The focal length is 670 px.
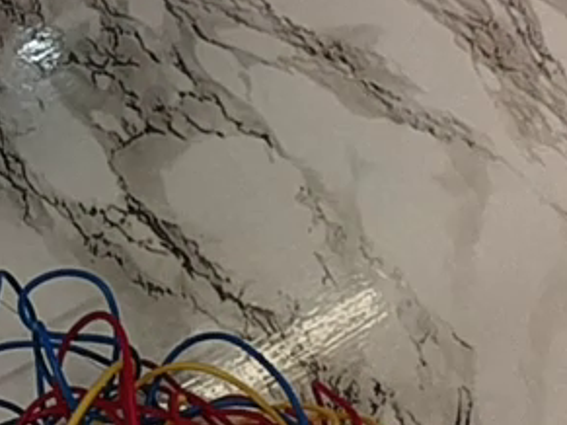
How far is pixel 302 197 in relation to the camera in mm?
224

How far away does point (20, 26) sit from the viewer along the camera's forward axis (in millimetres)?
233

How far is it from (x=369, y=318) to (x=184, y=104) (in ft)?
0.315

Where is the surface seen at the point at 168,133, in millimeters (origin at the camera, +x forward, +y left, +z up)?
(225, 39, 27)

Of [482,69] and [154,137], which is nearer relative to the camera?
[154,137]

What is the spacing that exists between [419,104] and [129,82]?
0.106 meters

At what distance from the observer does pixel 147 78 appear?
232mm

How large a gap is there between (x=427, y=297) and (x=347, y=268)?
29 mm

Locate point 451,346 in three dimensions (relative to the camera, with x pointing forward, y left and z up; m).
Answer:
(0.213, -0.055, -0.043)

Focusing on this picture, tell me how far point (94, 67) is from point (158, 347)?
0.103 m

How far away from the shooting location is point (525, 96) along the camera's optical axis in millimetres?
255

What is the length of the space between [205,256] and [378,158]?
0.231ft

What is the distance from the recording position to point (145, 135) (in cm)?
22.4

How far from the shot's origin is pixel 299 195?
224 millimetres

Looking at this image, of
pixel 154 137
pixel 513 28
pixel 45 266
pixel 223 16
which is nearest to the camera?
pixel 45 266

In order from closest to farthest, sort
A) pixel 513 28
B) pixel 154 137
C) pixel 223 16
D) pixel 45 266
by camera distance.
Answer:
pixel 45 266, pixel 154 137, pixel 223 16, pixel 513 28

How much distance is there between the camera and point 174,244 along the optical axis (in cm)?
21.1

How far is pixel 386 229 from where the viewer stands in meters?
0.225

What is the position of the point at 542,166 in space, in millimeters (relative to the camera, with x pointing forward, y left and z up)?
(244, -99, 17)

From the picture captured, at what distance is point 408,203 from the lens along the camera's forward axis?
0.229m

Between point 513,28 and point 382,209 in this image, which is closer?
point 382,209

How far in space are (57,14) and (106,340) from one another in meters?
0.126

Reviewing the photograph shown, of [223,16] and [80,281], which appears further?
[223,16]
